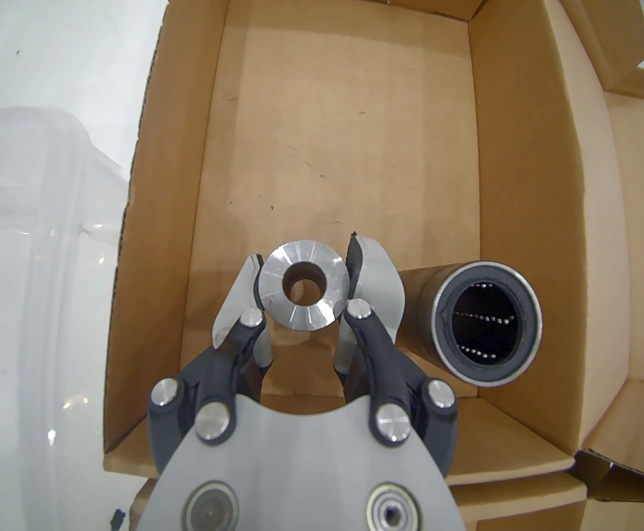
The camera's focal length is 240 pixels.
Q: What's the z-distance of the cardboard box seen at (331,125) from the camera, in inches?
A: 6.8 inches.
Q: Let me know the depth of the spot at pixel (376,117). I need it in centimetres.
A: 17.5 centimetres.
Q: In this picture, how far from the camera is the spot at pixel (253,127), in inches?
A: 6.6 inches.
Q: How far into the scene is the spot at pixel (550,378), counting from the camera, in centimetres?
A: 11.6 centimetres.
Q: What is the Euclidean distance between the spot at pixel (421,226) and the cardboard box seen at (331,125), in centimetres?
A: 9.7 centimetres.
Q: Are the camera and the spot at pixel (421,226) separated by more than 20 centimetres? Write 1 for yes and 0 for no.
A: 0
